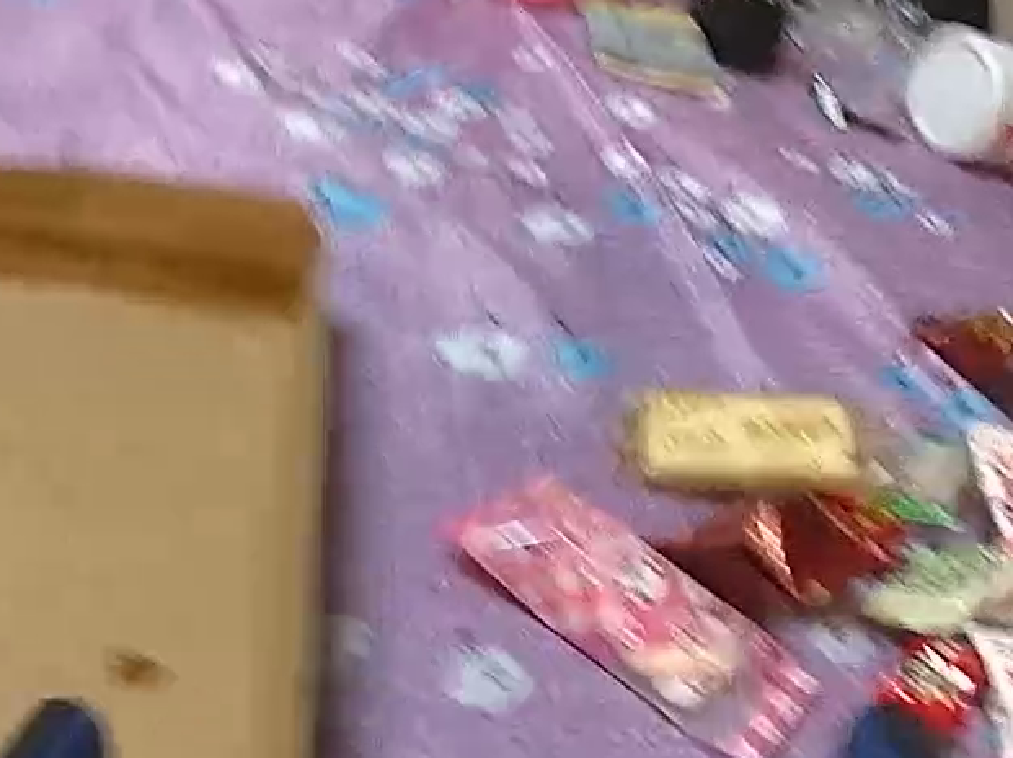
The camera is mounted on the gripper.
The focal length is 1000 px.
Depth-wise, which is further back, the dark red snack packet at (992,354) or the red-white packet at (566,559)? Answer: the dark red snack packet
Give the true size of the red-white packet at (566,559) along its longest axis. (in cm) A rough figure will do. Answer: roughly 10 centimetres
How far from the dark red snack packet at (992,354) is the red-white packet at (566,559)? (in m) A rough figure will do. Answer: roughly 0.22 metres
